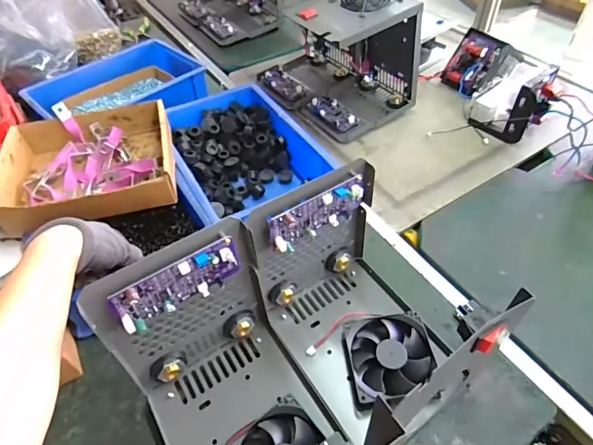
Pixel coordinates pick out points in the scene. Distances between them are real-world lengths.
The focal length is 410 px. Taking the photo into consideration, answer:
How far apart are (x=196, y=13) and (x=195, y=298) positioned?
95.1cm

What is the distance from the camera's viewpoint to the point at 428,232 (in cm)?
60.2

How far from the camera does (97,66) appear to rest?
0.857 meters

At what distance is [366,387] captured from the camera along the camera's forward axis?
433 millimetres

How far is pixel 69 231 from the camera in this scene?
0.420 meters

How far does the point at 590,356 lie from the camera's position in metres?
0.469

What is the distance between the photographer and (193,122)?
2.319 feet

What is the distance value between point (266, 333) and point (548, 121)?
67.1 centimetres

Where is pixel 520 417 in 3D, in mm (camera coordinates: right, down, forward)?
(237, 206, 433)

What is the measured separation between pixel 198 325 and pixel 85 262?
0.132 m

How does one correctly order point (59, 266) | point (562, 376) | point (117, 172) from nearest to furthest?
point (59, 266), point (562, 376), point (117, 172)

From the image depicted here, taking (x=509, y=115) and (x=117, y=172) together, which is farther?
(x=509, y=115)

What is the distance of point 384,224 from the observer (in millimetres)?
619

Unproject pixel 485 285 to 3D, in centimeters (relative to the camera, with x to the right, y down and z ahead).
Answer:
(24.4, 8.1, 52.4)

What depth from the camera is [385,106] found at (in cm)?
80.9

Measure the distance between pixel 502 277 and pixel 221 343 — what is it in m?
0.370

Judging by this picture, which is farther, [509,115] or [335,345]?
[509,115]

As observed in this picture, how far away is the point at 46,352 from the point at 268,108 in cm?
49.9

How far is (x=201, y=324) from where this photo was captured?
17.77 inches

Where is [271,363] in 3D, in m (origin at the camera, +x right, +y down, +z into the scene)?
(-0.027, 0.160, 0.478)

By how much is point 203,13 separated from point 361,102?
0.579 m

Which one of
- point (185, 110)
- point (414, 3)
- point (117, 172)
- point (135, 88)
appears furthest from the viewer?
point (135, 88)

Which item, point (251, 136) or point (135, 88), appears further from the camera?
point (135, 88)
